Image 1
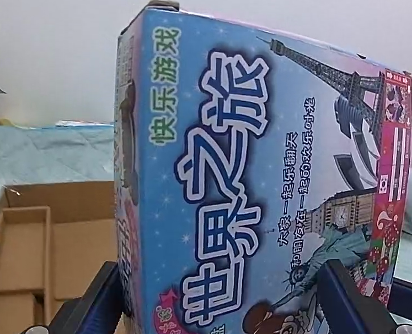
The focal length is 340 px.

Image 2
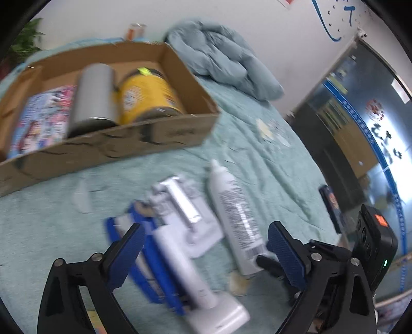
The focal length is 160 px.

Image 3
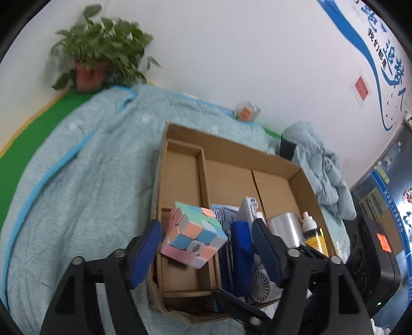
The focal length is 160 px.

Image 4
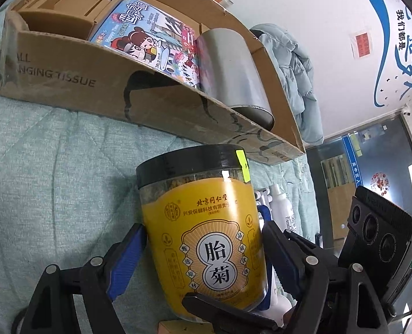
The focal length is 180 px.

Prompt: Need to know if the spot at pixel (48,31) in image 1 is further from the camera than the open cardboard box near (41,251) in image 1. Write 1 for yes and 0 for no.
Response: 1

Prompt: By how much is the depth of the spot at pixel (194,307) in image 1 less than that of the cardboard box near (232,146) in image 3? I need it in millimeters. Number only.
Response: 355

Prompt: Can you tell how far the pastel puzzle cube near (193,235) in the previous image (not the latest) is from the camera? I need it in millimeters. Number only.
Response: 191

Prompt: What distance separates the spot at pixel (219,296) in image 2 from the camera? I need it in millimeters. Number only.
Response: 149

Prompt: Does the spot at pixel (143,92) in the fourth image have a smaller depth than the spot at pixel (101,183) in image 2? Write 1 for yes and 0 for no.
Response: 1

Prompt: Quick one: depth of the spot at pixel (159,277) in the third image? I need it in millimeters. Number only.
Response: 166

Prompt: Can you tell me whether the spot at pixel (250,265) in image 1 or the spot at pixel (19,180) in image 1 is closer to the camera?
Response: spot at pixel (250,265) in image 1

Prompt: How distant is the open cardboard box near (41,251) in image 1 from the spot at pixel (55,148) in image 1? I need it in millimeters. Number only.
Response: 470

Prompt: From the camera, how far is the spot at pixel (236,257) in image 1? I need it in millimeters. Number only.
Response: 92

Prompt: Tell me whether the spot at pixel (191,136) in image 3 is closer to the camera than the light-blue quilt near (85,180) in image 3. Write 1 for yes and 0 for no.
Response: 0

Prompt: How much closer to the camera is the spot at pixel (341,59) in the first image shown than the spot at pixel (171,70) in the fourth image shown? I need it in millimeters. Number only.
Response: 70

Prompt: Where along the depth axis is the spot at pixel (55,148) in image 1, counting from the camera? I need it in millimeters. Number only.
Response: 885

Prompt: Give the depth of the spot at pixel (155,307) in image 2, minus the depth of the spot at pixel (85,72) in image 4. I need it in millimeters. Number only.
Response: 58

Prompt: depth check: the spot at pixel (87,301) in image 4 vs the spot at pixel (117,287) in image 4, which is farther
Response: spot at pixel (117,287) in image 4

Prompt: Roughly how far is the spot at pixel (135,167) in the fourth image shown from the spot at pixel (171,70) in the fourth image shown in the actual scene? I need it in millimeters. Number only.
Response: 113

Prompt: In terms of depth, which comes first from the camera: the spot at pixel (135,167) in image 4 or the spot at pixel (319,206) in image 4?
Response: spot at pixel (135,167) in image 4

